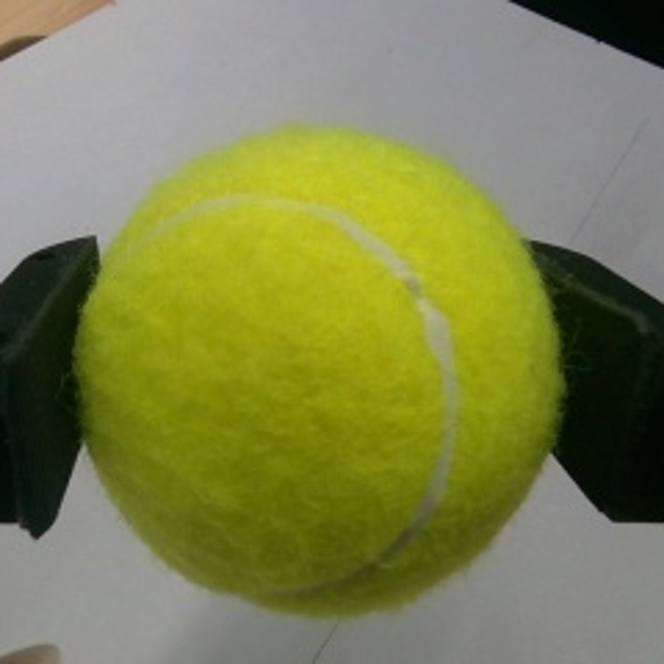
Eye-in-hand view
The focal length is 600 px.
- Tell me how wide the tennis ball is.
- Around 6.7 centimetres.
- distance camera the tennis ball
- Around 7.1 centimetres.
